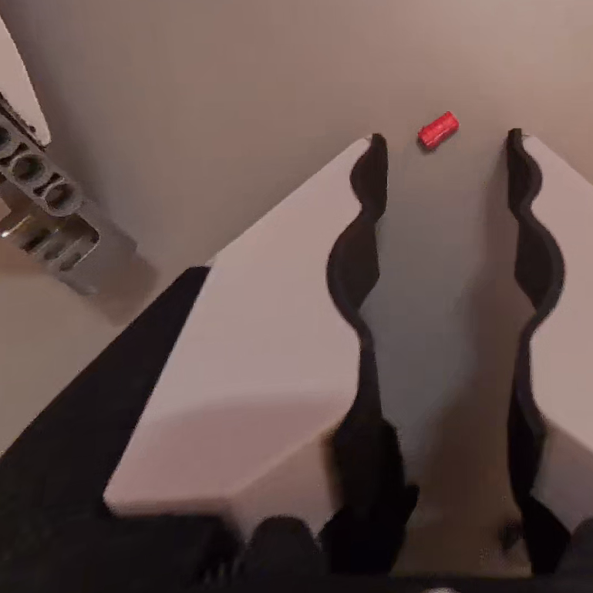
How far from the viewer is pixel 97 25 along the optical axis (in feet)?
0.54

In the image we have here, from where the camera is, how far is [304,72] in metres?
0.15

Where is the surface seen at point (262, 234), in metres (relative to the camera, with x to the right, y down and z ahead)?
(-0.005, -0.010, 0.104)

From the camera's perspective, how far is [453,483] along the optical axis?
160 mm

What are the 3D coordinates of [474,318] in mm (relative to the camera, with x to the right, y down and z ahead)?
(45, 5, 153)

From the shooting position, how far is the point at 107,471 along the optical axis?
7.5 centimetres

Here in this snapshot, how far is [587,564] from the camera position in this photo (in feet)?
0.18

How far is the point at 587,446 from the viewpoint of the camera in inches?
2.57

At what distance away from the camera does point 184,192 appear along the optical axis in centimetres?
16.5

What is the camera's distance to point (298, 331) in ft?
0.28

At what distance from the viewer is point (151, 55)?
6.40 inches
